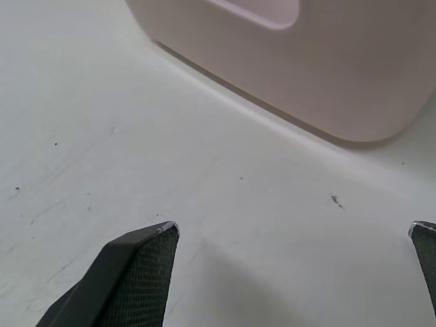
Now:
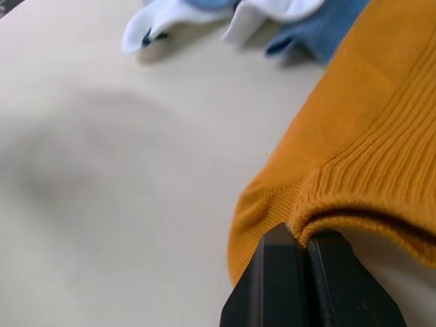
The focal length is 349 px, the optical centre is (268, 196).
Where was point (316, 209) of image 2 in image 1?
out of view
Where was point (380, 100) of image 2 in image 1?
out of view
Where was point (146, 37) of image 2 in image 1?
out of view
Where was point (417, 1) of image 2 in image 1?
out of view
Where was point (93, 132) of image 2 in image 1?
out of view
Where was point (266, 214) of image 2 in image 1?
out of view
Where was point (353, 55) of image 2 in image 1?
out of view
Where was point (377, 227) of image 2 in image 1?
out of view
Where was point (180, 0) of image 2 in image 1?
out of view
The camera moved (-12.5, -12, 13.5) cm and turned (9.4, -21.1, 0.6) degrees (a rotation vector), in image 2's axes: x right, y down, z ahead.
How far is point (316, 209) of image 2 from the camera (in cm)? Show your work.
In image 1: out of view, so can't triangulate
Depth by eye ≈ 8.9 cm
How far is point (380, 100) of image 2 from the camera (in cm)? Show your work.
In image 1: out of view, so can't triangulate
Depth by eye ≈ 12.0 cm
